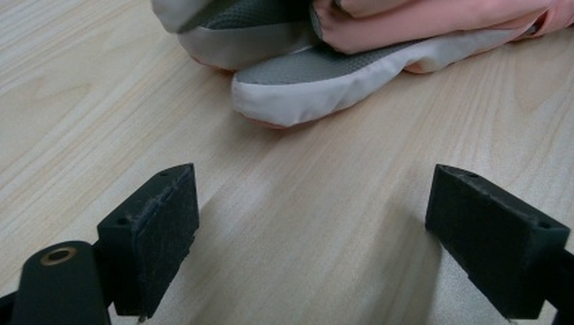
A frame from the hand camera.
Which one's nearer, the spot at (71, 84) or the spot at (201, 268)?
The spot at (201, 268).
Which one's nearer, the spot at (532, 61) or the spot at (38, 236)?
The spot at (38, 236).
Which one's nearer, the spot at (336, 34) or the spot at (475, 138)?
The spot at (336, 34).
What is the depth value of the spot at (29, 229)? No need to be exact. Don't use digits.
Ten centimetres.
Roughly how far is the spot at (201, 268) from the spot at (336, 34) in the actual scene? No need to be exact. Don't use digits.
Nine centimetres.
dist the spot at (29, 229) to the spot at (71, 84)? No need to be exact. Don't use digits.
Seven centimetres.
